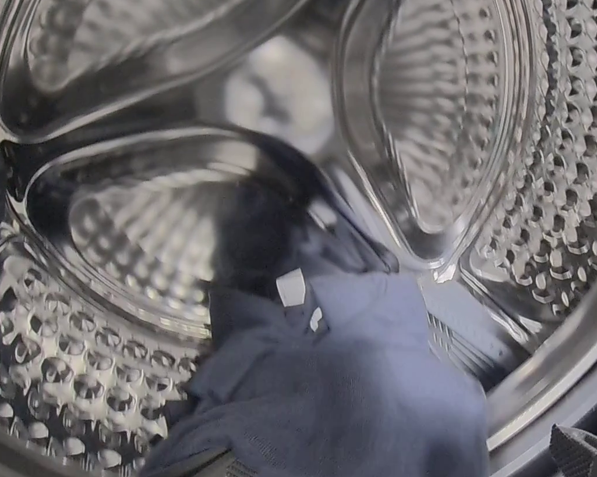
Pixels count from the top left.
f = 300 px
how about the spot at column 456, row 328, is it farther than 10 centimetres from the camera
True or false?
True
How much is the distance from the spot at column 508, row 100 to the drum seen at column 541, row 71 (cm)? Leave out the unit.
4.8
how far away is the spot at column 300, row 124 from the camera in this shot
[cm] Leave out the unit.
24.5
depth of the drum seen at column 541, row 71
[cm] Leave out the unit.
21.9
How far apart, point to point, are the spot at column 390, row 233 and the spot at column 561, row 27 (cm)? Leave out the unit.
26.8
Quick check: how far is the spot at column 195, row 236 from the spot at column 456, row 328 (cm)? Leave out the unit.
25.8
